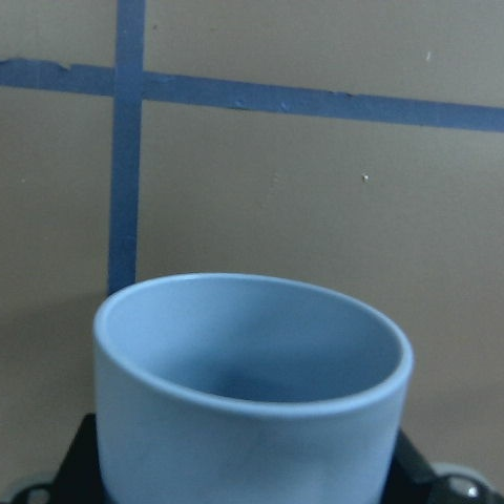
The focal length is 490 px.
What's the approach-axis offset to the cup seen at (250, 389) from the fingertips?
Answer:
1.4 cm.
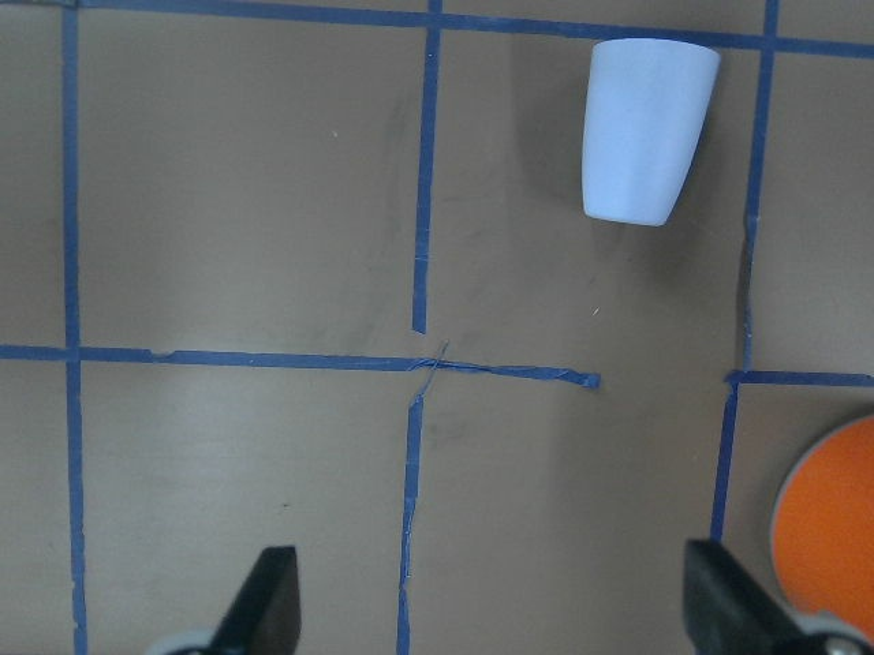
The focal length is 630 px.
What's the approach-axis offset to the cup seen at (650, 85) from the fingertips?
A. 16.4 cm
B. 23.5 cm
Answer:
B.
